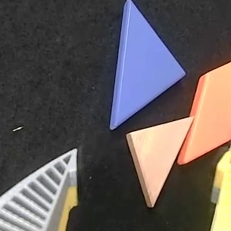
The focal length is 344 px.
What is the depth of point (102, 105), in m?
0.166
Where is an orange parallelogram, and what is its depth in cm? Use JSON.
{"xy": [218, 108], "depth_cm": 16.9}
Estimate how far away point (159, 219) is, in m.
0.159
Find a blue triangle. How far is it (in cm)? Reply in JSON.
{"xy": [143, 66], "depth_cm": 16.5}
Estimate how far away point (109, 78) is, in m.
0.169
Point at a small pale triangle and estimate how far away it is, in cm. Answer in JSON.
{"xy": [156, 150], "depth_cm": 15.9}
